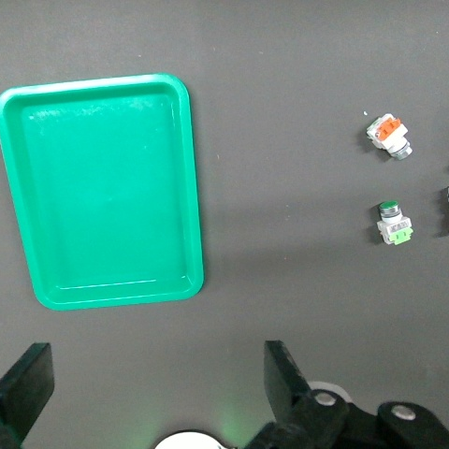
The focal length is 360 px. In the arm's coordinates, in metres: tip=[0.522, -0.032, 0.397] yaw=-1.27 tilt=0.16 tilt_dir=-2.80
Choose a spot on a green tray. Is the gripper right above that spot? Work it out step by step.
Green tray: pixel (99, 150)
Where the gripper would land: (173, 204)
Offset right in the picture ≈ -0.105 m
Offset up in the picture ≈ 0.083 m
Picture right, in the arm's axes = (cos(yaw), sin(yaw)) = (cos(-1.27), sin(-1.27)) = (0.296, -0.955)
Picture up, in the arm's axes = (-sin(yaw), cos(yaw)) = (0.955, 0.296)
Move = offset right × picture right + offset up × picture up = -0.105 × (0.296, -0.955) + 0.083 × (0.955, 0.296) = (0.048, 0.125) m
Target = tip + move = (0.522, -0.032) + (0.048, 0.125) = (0.570, 0.093) m
Length of the move = √(0.048² + 0.125²) = 0.134 m
Lined up (within 0.02 m)? 0.134 ≥ 0.02, so no
